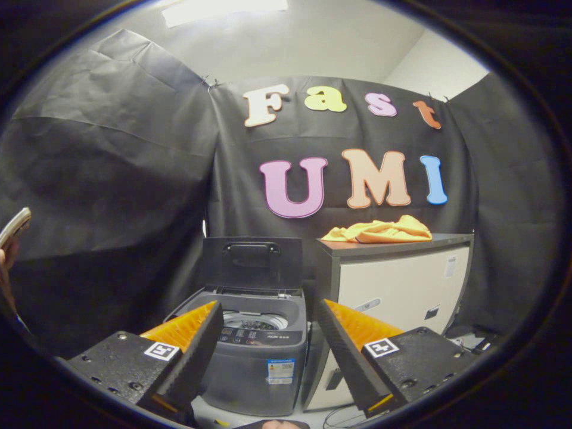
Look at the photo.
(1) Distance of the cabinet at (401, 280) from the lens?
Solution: Around 0.270 meters.
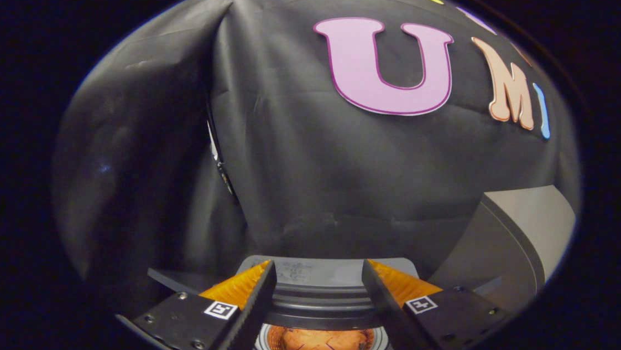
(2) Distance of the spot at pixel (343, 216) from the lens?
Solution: Around 0.332 meters.
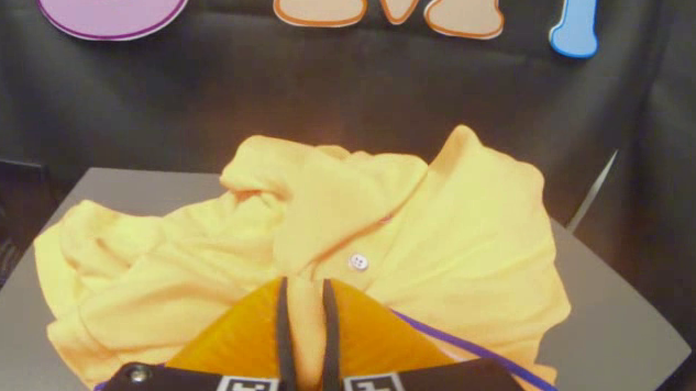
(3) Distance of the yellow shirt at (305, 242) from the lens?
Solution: Around 0.178 meters.
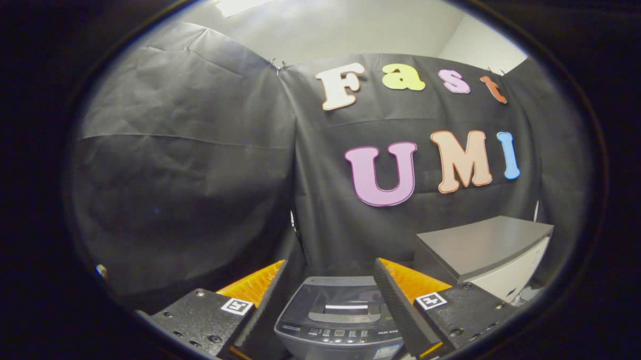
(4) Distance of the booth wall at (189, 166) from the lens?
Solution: Around 0.280 meters.
